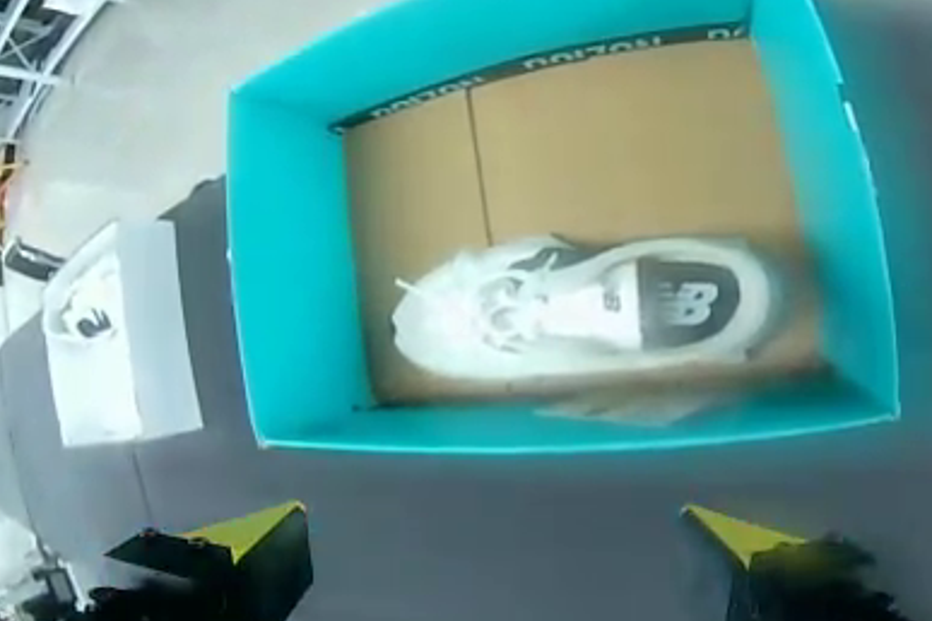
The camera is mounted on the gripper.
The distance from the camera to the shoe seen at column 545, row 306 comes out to 0.32 m.
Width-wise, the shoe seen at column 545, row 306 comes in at 0.08 m.
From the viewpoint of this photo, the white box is 0.73 m away.
